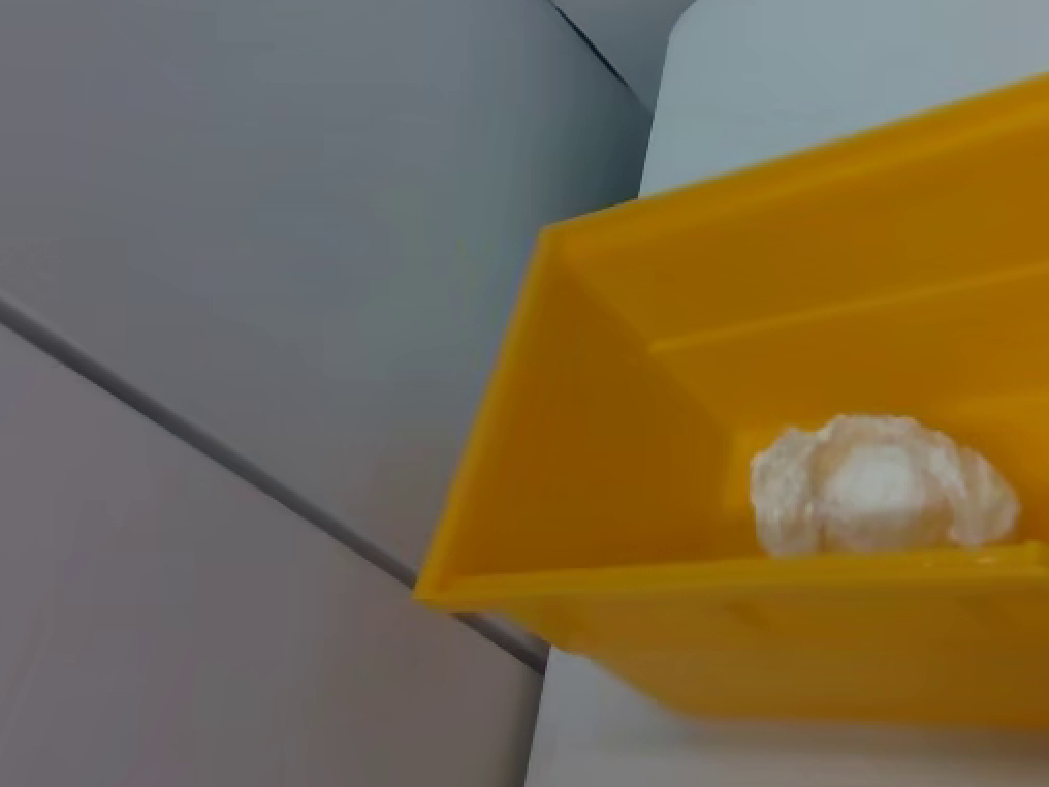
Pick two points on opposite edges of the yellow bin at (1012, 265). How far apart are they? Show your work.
Physical size: about 16.8 cm
Edge pixels: (833, 145), (833, 717)
Size in pixels = 717 - 145 = 572 px
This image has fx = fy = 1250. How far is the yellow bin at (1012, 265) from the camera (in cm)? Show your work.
Depth = focal length * physical size / size in pixels = 1250 * 16.8 / 572 = 36.7 cm
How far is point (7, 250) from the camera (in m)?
0.36
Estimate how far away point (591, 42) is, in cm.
74.0
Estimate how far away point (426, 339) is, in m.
0.50
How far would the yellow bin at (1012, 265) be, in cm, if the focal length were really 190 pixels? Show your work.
Depth = focal length * physical size / size in pixels = 190 * 16.8 / 572 = 5.6 cm
